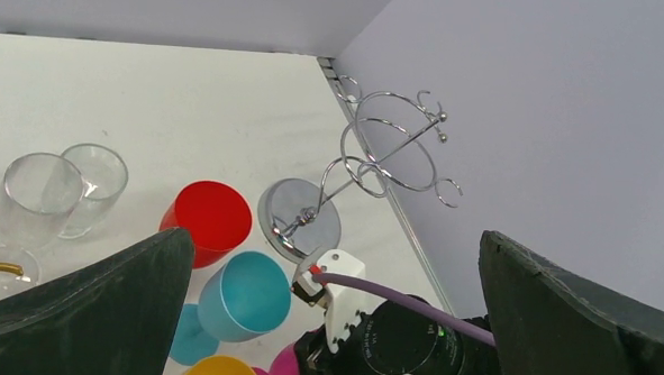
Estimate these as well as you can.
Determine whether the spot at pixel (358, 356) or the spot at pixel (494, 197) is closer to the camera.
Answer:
spot at pixel (358, 356)
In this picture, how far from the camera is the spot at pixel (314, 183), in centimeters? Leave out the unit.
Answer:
83.3
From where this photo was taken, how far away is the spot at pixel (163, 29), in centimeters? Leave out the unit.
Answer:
77.9
